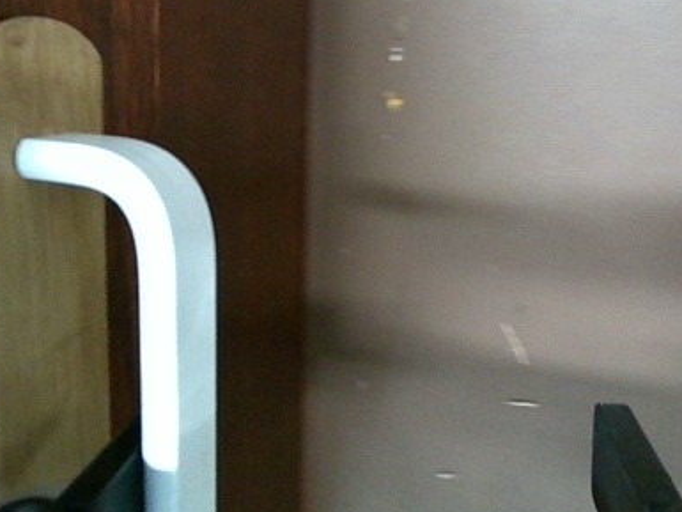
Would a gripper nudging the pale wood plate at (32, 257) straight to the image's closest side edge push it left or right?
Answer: left
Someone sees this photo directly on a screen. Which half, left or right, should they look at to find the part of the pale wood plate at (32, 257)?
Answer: left
